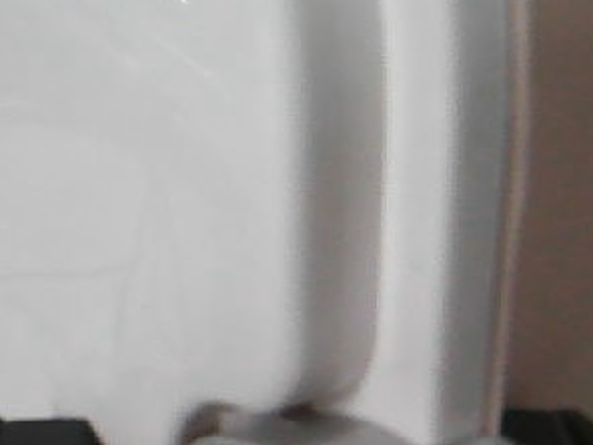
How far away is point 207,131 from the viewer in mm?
82

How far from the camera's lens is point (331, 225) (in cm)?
8.0

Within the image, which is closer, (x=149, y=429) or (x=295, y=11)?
(x=295, y=11)

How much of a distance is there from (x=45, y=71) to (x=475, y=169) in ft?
0.136

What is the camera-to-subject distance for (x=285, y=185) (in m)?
0.079

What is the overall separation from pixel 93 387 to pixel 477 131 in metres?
0.052

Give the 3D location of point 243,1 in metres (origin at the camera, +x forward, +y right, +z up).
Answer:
(0.076, -0.004, 0.017)

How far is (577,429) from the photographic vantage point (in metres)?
0.096

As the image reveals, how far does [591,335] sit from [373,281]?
0.029m

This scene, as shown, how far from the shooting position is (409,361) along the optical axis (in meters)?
0.083

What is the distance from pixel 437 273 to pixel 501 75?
16 millimetres

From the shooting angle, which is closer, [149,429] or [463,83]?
[463,83]

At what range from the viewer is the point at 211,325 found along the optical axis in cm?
8.8

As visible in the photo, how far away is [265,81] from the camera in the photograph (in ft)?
0.255

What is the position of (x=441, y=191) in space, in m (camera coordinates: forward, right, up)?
(0.079, 0.011, 0.002)

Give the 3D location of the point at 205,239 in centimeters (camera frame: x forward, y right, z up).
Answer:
(8.6, -0.8, -0.2)

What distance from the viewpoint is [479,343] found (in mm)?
83

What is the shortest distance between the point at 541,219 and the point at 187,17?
0.114 ft

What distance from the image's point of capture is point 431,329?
0.081 metres
